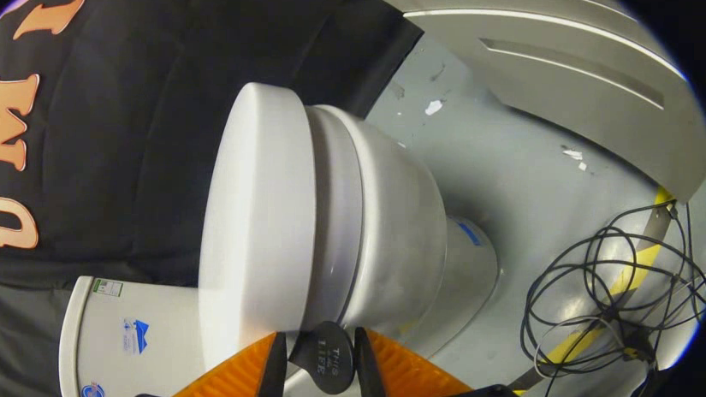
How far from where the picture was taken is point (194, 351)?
380 millimetres

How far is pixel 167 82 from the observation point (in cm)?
65.8

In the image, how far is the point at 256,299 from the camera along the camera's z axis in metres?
0.12

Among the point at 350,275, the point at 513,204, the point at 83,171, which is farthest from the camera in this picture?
the point at 83,171

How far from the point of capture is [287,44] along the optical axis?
0.77 m

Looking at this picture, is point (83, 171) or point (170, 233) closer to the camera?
point (83, 171)

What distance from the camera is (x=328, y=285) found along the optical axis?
0.434 feet

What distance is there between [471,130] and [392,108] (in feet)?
1.07

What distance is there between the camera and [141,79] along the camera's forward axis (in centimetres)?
60.5

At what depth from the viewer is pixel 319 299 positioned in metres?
0.13

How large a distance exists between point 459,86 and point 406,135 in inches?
8.64

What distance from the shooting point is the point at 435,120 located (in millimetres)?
668

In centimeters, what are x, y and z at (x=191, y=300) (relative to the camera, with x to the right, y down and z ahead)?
(-34.1, 24.5, 48.6)

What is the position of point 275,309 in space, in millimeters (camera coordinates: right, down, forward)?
(-36, 60, 119)

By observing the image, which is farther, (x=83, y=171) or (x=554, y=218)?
(x=83, y=171)

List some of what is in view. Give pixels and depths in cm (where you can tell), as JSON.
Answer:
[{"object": "white tank", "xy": [138, 334], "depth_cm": 34.0}, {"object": "pale panelled door", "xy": [532, 43]}, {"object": "white toilet", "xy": [394, 231]}, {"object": "white lid", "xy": [258, 215], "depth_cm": 12.1}, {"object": "small round dark tag", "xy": [326, 368]}]

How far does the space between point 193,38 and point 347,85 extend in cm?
56.9

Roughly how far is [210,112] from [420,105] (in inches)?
25.35
